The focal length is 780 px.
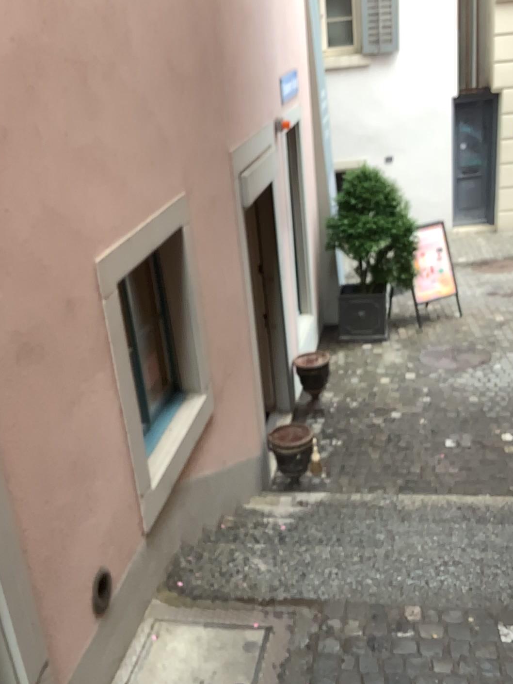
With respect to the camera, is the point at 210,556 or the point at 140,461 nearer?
the point at 140,461

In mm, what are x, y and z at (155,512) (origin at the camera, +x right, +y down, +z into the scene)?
(-481, 812, 3730)

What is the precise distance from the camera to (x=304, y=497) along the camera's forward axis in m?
4.97

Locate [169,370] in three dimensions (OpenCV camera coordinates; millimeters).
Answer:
(-432, 142, 3927)

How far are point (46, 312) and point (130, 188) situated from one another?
0.94 meters

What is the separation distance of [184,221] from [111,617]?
191 centimetres

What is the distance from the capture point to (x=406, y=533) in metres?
3.94

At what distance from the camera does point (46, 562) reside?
2.52m

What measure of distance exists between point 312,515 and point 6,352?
8.48 ft

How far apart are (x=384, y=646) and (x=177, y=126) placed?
261cm

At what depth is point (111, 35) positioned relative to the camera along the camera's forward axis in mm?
3105

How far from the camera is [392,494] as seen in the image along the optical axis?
16.1 ft

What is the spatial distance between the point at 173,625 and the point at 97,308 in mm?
1361

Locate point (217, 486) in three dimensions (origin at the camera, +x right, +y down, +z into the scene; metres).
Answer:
(-0.23, 0.87, 4.67)

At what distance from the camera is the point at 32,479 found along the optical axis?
243cm

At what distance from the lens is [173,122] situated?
3.89 meters

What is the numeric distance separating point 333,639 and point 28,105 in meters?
2.25

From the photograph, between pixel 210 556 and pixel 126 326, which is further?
pixel 210 556

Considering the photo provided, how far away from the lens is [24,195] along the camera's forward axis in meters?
2.41

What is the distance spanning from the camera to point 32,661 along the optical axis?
7.77 ft
